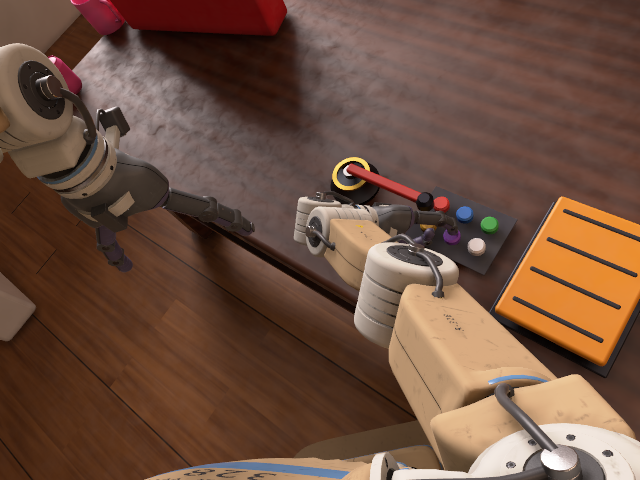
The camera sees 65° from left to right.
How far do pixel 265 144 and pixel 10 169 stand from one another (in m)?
2.070

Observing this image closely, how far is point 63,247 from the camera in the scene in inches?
86.98

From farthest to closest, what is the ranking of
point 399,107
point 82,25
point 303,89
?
1. point 82,25
2. point 303,89
3. point 399,107

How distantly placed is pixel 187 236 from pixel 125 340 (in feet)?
1.504

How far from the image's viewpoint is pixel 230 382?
5.578 ft

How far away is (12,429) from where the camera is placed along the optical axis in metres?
1.878

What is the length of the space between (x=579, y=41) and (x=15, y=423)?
7.069 feet

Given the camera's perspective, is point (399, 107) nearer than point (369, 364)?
Yes

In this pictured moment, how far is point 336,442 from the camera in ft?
4.340

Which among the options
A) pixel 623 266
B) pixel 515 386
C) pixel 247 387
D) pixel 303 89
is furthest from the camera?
pixel 247 387

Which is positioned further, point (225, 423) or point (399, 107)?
point (225, 423)

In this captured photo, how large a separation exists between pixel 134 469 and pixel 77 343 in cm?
56.6

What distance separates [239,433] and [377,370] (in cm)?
48.7

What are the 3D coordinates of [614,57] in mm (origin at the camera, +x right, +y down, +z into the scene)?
(541, -336, 929)

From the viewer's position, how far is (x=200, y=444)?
64.46 inches

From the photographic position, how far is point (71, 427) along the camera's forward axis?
5.928 feet

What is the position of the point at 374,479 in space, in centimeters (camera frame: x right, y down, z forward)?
(2.6, 11.3, 23.8)

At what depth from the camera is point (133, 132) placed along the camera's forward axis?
4.061ft

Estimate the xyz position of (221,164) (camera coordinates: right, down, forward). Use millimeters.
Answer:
(-215, -165, 1105)

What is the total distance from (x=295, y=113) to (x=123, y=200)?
0.727 m

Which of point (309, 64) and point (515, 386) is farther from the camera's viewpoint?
point (309, 64)

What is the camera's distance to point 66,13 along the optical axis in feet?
9.663

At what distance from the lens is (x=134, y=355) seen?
6.101 feet
